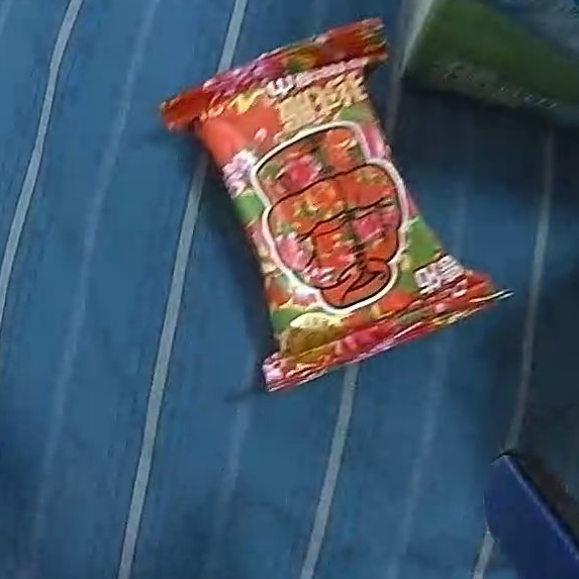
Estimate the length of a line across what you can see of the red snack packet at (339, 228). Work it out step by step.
Physical size ≈ 10.6 cm
Opposite edges: (269, 52), (387, 349)
Apparent size = sqrt((387 - 269)^2 + (349 - 52)^2) = 320 px
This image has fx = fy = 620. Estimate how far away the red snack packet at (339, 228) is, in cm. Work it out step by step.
Depth = focal length * physical size / apparent size = 620 * 10.6 / 320 = 20.5 cm
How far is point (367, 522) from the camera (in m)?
0.20
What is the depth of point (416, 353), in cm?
21.0
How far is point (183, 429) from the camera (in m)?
0.21
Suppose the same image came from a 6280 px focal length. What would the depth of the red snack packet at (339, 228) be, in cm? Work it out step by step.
Depth = focal length * physical size / apparent size = 6280 * 10.6 / 320 = 208.0 cm
